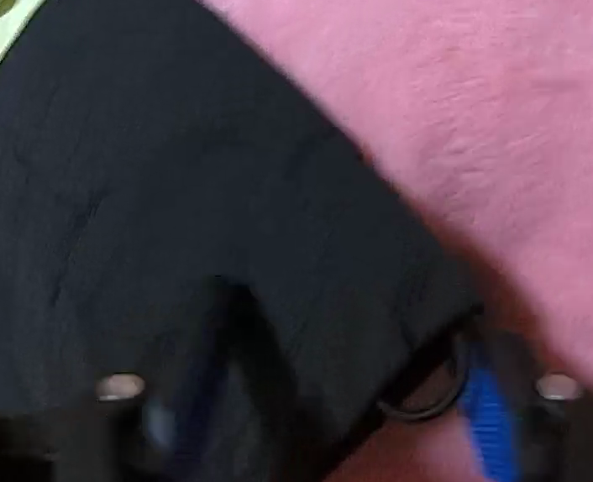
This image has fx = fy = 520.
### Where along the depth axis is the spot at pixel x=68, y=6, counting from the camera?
0.200 m or so.

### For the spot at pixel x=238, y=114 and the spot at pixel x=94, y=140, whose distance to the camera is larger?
My answer is the spot at pixel x=94, y=140.

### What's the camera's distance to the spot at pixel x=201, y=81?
Looks like 0.139 m.

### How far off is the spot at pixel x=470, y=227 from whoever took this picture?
It's 0.095 m away.

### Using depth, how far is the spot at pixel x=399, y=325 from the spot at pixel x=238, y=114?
~0.067 m

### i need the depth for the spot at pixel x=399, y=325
The camera is 0.099 m from the spot at pixel x=399, y=325.

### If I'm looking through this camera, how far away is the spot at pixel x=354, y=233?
0.107 m from the camera.

